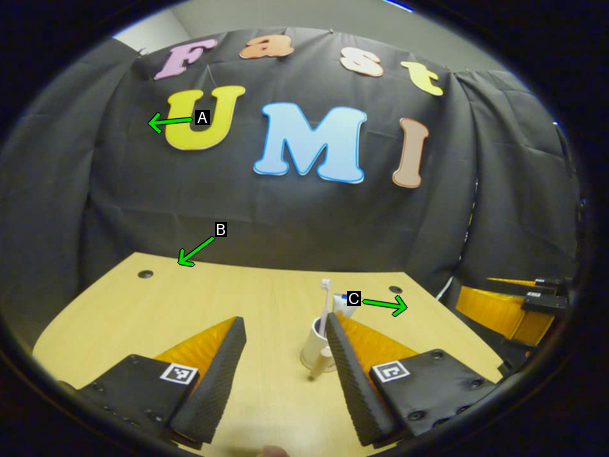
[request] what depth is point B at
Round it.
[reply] 65 cm
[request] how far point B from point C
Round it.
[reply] 82 cm
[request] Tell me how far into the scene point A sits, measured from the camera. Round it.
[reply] 47 cm
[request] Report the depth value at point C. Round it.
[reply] 57 cm
